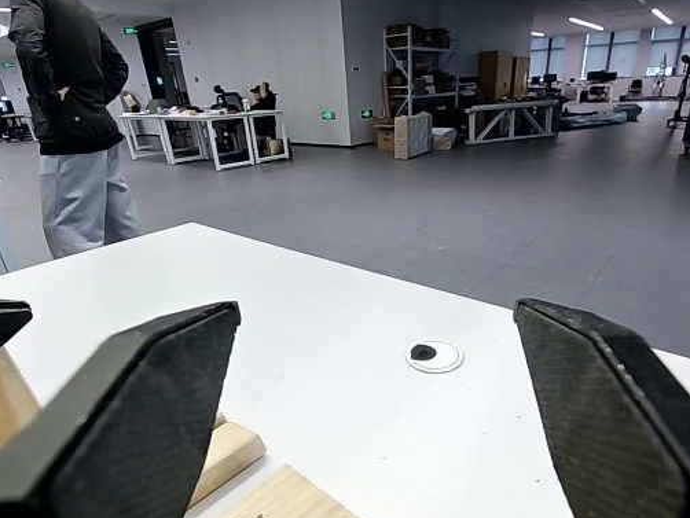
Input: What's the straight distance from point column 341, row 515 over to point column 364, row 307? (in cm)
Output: 30.9 cm.
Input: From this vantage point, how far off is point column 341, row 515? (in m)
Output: 0.235 m.
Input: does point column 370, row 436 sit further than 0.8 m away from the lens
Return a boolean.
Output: False
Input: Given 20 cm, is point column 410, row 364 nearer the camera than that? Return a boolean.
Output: False
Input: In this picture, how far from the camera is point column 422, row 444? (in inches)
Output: 12.3 in.
